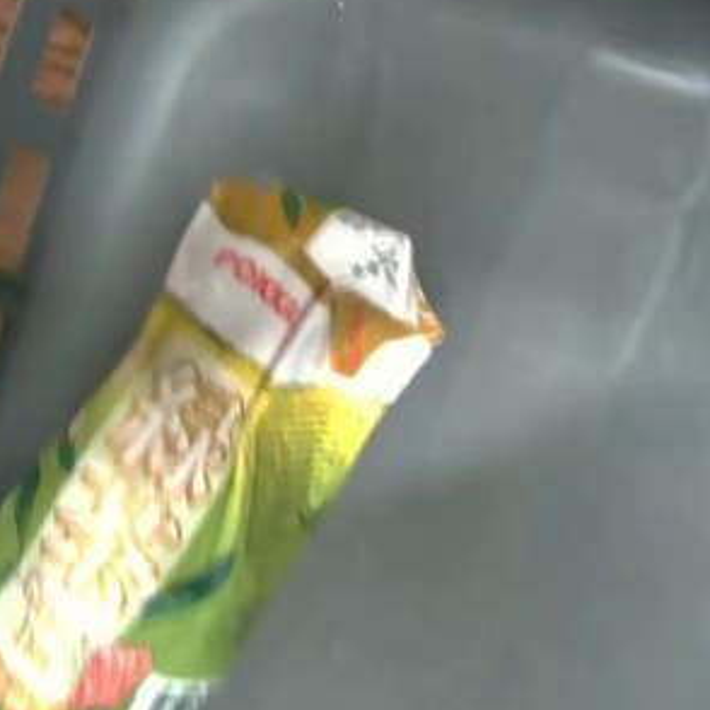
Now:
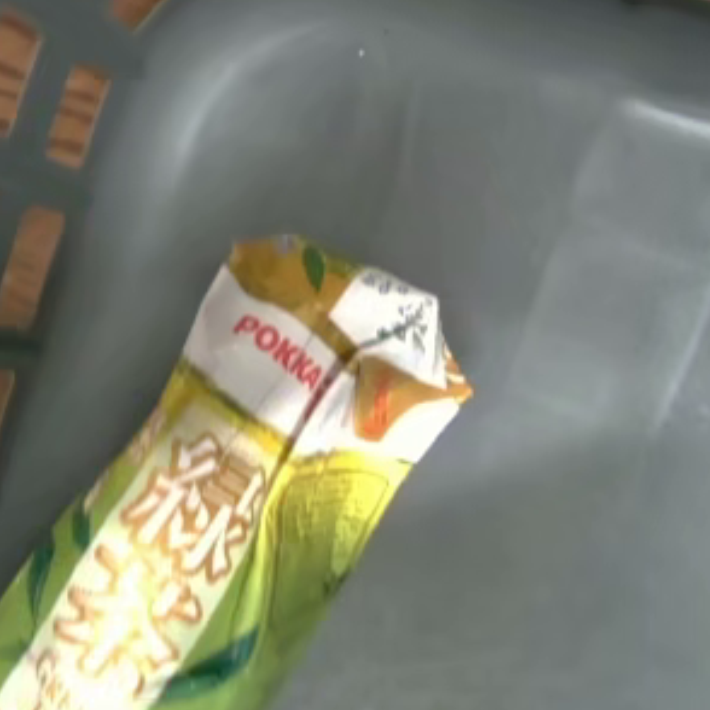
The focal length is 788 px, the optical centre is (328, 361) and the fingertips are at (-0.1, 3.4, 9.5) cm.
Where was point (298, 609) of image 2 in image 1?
[275, 538]
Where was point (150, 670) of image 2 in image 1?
[132, 587]
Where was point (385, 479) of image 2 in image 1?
[360, 415]
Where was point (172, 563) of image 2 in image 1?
[154, 484]
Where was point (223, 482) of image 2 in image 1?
[203, 407]
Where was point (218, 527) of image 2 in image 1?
[198, 451]
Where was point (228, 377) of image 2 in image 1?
[207, 308]
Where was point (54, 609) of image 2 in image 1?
[40, 530]
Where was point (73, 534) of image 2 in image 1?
[59, 459]
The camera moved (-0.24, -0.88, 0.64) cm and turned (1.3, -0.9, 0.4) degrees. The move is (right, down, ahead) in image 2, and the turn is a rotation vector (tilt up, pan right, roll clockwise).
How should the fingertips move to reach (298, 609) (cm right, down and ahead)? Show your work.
In image 1: (275, 538)
Lens distortion: small
Corrected for the turn = (275, 538) rotated by (-1.3, 0.9, -0.4) degrees = (288, 557)
Disparity in y = 557 − 609 = -52 px
Pixels from centre = 557 − 361 = 196 px
Depth = (focal length × move down − pixels from centre × move ahead) / disparity = (788 × (-0.88) − 196 × 0.64) / (-52) = (-693.44 − 125.44) / (-52) = -818.88 / (-52) = 15.7 cm
Right of the camera = (x − centre x) × depth / focal length = (298 − 328) × 15.7 / 788 = -0.6 cm
Down from the camera = (y − centre y) × depth / focal length = (609 − 361) × 15.7 / 788 = 4.9 cm
From the fingertips = (right, down, depth) − fingertips = (-0.6, 4.9, 15.7) − (-0.1, 3.4, 9.5) = (-0.5, 1.5, 6.2) cm
Would closing now pinch that exact spot? no
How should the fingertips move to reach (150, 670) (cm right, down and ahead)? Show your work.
In image 1: (132, 587)
Lens distortion: small
Corrected for the turn = (132, 587) rotated by (-1.3, 0.9, -0.4) degrees = (145, 607)
Disparity in y = 607 − 670 = -63 px
Pixels from centre = 607 − 361 = 246 px
Depth = (focal length × move down − pixels from centre × move ahead) / disparity = (788 × (-0.88) − 246 × 0.64) / (-63) = (-693.44 − 157.44) / (-63) = -850.88 / (-63) = 13.5 cm
Right of the camera = (x − centre x) × depth / focal length = (150 − 328) × 13.5 / 788 = -3.0 cm
Down from the camera = (y − centre y) × depth / focal length = (670 − 361) × 13.5 / 788 = 5.3 cm
From the fingertips = (right, down, depth) − fingertips = (-3.0, 5.3, 13.5) − (-0.1, 3.4, 9.5) = (-2.9, 1.9, 4.0) cm
Would closing now pinch that exact spot? no
